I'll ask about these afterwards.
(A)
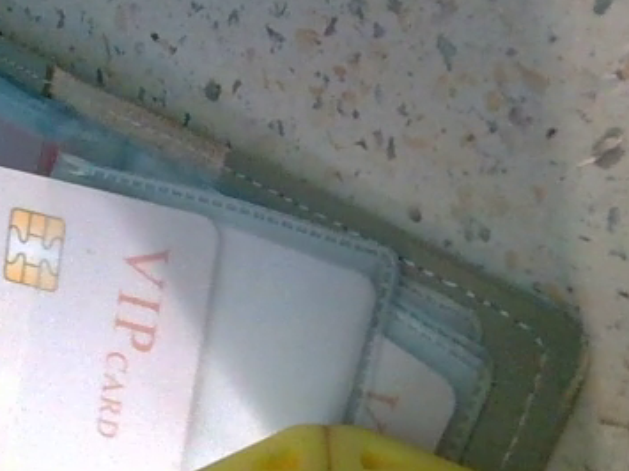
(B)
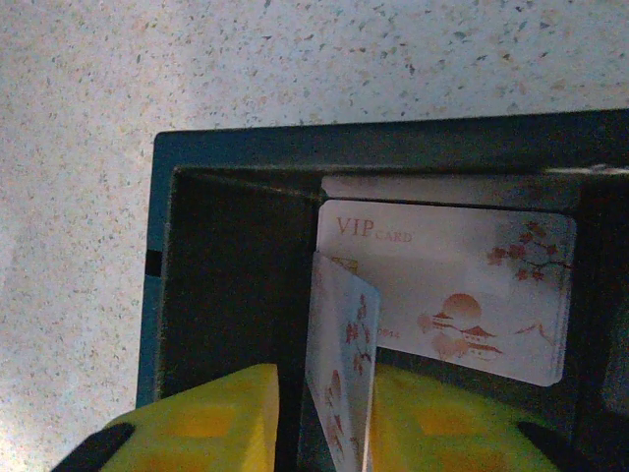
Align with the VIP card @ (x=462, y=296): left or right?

right

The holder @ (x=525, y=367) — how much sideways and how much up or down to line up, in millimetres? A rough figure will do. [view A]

right 23 millimetres, then up 18 millimetres

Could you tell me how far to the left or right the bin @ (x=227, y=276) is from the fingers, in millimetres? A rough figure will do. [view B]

left 29 millimetres

